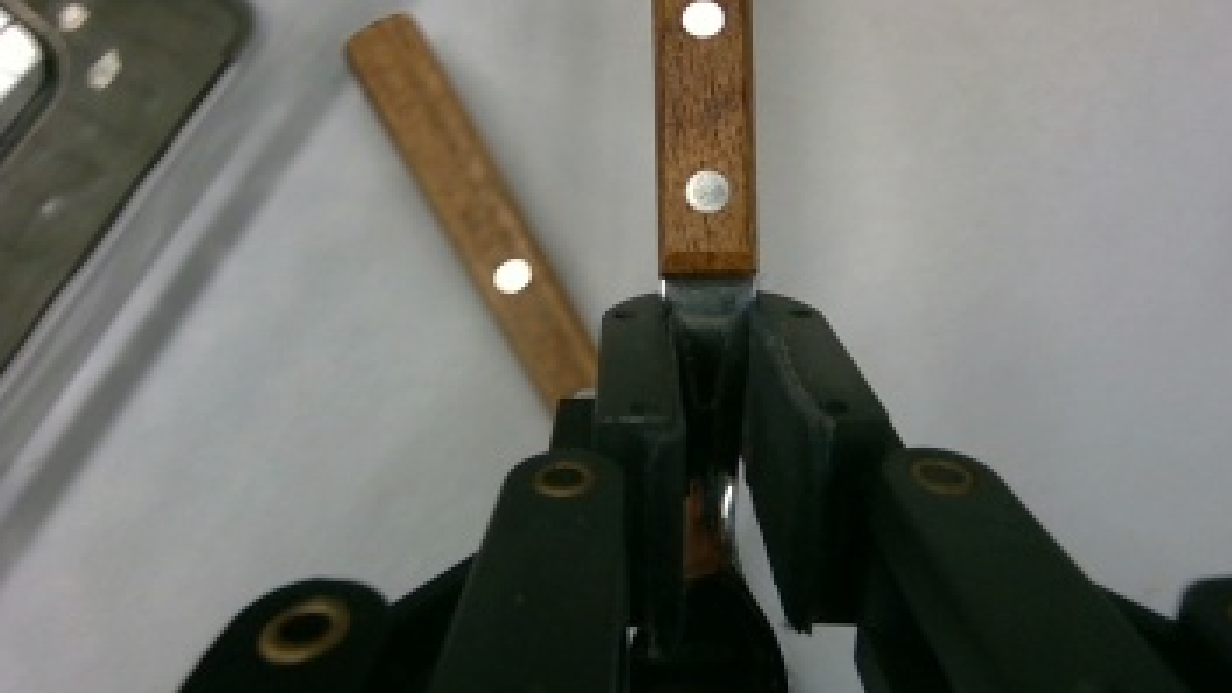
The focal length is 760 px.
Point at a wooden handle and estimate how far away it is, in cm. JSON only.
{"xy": [393, 61], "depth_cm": 14.9}
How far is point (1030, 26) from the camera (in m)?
0.16
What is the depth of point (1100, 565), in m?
0.13
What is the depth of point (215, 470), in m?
0.14
